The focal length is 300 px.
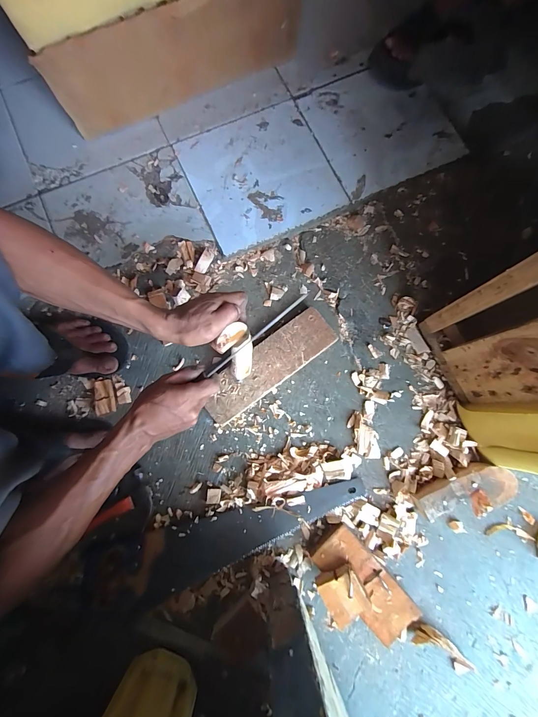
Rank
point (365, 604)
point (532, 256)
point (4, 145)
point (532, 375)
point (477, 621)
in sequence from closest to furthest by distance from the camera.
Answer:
point (532, 256) < point (532, 375) < point (365, 604) < point (477, 621) < point (4, 145)

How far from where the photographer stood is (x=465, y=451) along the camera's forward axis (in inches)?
21.00

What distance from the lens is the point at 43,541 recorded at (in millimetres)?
329

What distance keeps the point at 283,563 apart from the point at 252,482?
0.472ft

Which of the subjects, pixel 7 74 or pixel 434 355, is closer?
pixel 434 355

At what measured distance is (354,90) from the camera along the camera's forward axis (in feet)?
2.189

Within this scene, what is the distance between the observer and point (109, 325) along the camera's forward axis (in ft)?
1.907

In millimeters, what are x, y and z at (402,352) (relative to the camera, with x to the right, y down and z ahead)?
(259, -11, 583)

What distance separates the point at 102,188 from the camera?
0.631 metres

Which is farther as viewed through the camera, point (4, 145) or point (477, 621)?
point (4, 145)

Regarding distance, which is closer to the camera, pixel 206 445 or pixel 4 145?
pixel 206 445

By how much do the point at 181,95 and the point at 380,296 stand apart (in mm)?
603

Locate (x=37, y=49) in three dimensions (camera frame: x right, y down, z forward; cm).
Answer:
(-37.0, -49.3, 47.8)

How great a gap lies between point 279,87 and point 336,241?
37.6 cm

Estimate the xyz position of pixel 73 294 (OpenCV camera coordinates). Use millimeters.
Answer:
(-243, -80, 372)

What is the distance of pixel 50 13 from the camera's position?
0.446 m

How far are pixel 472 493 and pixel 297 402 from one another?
1.098ft

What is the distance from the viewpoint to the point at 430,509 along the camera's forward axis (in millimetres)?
501

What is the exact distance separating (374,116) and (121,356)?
74.0 cm

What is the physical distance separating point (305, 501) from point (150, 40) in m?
0.865

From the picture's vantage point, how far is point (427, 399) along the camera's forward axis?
564 mm

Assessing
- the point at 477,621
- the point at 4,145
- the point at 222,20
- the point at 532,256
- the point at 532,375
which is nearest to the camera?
the point at 532,256

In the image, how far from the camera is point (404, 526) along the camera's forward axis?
525 millimetres
